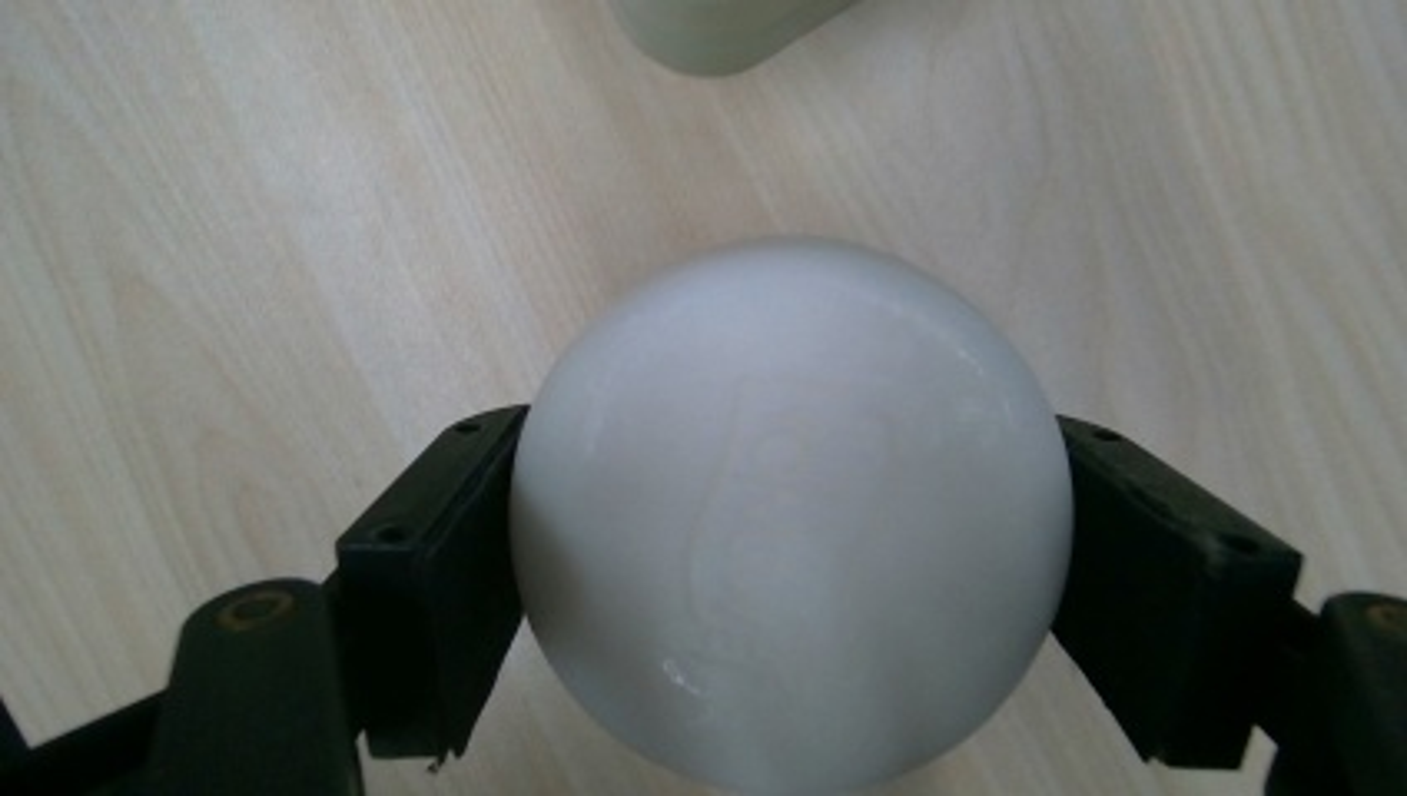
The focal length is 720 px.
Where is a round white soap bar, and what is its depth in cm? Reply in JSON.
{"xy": [794, 475], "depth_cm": 6.9}
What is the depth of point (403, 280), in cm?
15.2
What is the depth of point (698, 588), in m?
0.072
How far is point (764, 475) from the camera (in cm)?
7.0
